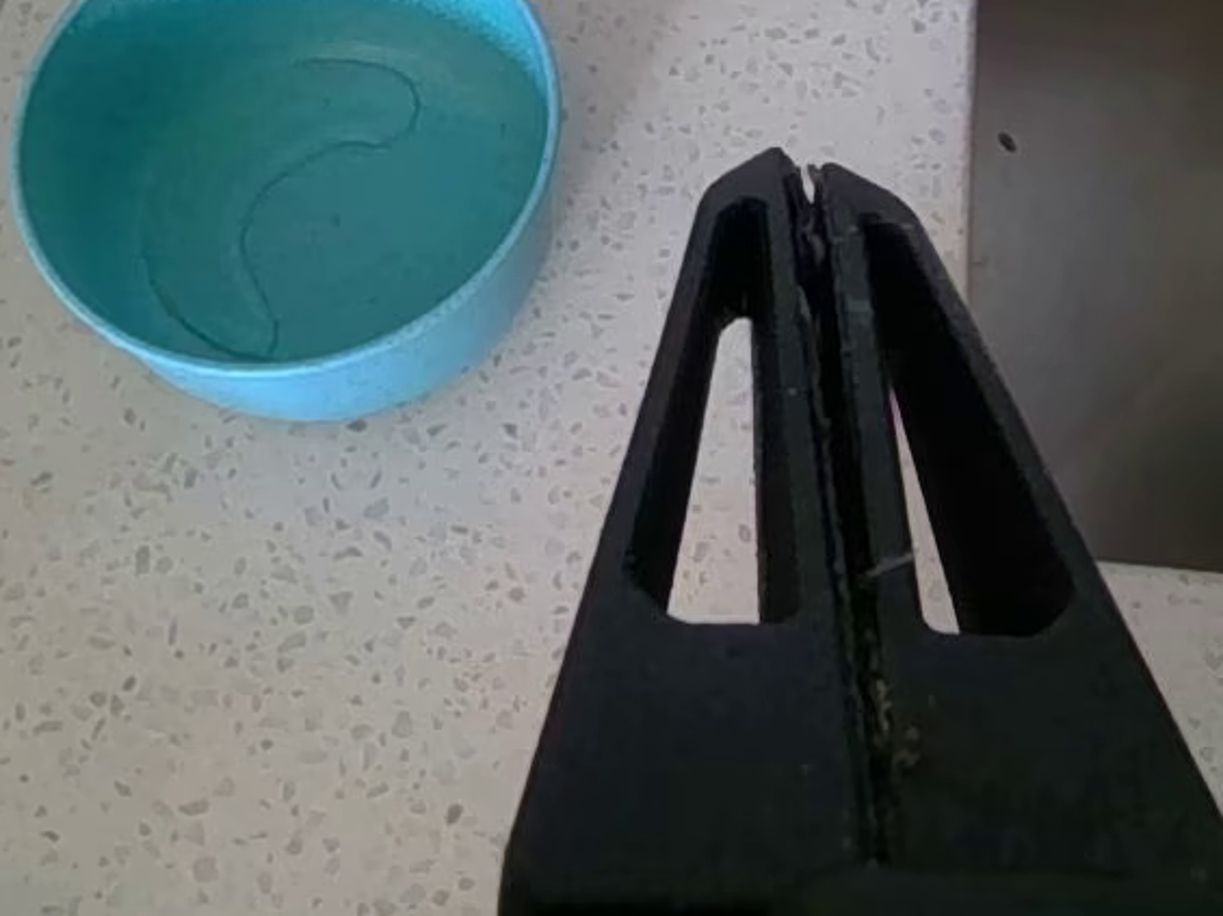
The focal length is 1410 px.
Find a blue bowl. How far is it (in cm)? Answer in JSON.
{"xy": [288, 113], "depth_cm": 33.8}
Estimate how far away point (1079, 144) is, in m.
0.63
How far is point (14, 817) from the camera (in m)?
0.28
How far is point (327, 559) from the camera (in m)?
0.31
